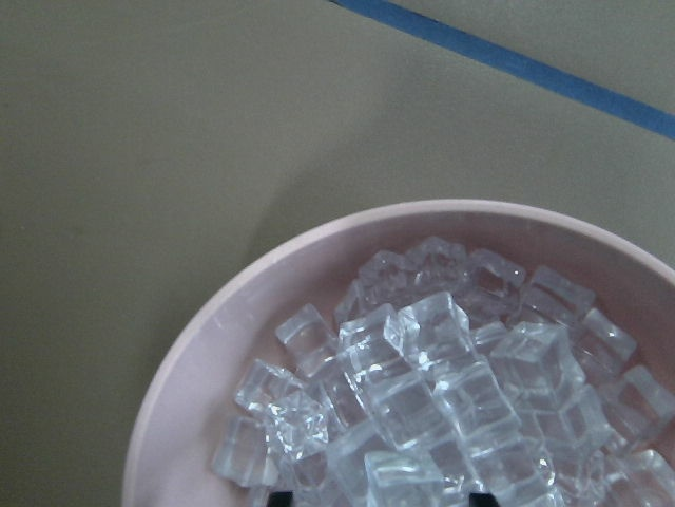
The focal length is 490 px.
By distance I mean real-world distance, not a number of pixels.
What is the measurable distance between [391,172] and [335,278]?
0.067 metres

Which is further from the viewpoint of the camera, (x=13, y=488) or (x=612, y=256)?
(x=13, y=488)

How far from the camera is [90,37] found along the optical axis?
0.790 feet

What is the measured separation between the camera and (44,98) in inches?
9.63

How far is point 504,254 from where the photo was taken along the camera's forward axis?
184 mm

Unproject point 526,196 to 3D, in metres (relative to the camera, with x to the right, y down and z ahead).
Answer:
(0.089, -0.026, 0.231)

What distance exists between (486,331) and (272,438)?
0.093 metres

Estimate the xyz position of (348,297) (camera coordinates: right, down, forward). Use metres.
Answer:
(0.004, 0.019, 0.205)

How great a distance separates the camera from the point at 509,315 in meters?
0.190

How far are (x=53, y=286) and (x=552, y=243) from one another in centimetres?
23.6

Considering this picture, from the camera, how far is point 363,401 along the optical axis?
0.618 ft

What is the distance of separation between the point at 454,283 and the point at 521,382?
43 mm

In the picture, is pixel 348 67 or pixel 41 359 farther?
pixel 41 359

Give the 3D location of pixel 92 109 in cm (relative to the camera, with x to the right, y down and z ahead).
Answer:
(-12.3, -7.1, 24.3)

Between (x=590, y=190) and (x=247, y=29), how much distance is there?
0.181 metres

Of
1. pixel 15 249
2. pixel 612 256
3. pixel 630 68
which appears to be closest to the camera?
pixel 612 256

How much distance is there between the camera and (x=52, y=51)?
243 mm

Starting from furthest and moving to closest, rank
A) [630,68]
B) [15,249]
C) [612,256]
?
[15,249] > [630,68] > [612,256]

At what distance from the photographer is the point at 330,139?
236mm

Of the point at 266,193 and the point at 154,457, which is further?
the point at 266,193

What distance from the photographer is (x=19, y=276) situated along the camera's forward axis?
0.251 m

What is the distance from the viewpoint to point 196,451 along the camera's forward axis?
0.189m

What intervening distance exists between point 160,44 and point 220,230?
0.095 m
